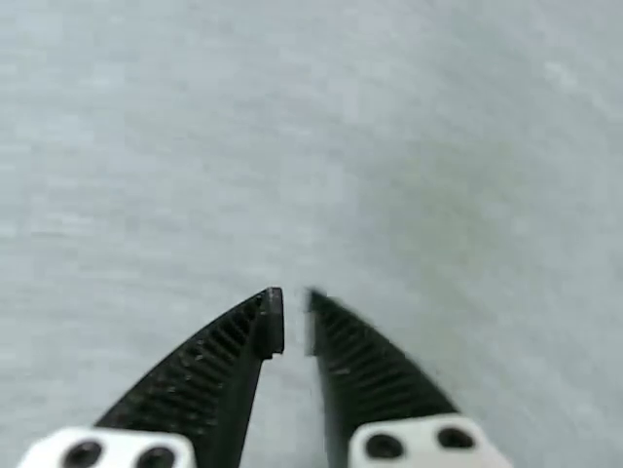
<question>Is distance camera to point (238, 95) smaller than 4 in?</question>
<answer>No</answer>
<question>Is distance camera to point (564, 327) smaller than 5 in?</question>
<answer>No</answer>
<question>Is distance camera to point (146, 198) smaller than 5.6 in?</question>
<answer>No</answer>
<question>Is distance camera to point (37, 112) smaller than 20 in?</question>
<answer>Yes</answer>
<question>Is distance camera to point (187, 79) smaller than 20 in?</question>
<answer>Yes</answer>
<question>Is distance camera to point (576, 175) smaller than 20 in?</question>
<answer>Yes</answer>
